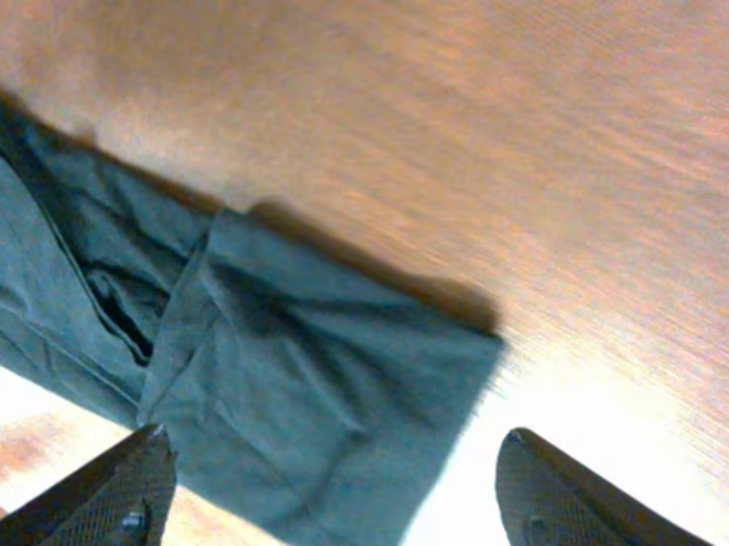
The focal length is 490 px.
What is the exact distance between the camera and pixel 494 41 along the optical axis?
0.293 metres

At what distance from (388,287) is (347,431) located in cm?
9.3

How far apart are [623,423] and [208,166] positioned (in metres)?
0.307

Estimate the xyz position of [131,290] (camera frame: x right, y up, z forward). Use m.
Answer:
(-0.155, -0.012, 0.318)

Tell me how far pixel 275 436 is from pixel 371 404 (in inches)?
2.71

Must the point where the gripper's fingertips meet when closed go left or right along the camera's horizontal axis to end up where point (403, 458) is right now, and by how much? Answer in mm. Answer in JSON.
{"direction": "right", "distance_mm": 29}

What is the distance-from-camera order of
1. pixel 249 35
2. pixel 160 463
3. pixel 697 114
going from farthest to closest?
pixel 249 35 → pixel 697 114 → pixel 160 463

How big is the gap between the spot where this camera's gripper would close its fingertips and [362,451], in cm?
22.3

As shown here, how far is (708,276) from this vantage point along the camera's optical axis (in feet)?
0.947

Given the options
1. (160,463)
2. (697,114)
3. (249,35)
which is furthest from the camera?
(249,35)

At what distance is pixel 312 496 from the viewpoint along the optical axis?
0.316m

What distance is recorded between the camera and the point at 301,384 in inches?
12.05

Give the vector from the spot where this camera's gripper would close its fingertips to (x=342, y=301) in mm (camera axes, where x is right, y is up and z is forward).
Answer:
(-8, 17, 215)

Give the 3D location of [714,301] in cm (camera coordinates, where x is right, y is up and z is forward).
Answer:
(19.8, -1.6, 29.0)

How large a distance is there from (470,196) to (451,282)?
5.4 centimetres

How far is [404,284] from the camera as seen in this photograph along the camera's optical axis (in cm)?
31.4

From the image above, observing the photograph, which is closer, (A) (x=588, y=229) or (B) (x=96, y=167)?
(A) (x=588, y=229)

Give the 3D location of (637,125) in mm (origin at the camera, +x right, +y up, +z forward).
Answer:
(154, 84, 288)

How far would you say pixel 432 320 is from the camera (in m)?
0.302

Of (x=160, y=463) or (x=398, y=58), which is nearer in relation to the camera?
(x=160, y=463)

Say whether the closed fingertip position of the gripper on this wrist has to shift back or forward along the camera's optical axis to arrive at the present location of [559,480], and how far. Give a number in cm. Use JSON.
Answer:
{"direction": "back", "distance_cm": 2.2}

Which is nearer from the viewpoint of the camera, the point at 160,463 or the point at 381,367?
the point at 160,463

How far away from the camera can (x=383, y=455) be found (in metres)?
0.302

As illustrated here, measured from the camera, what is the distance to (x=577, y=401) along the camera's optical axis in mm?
307

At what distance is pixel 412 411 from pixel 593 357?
11.3cm

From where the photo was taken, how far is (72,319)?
12.70 inches

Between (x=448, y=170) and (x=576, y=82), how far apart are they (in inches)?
3.39
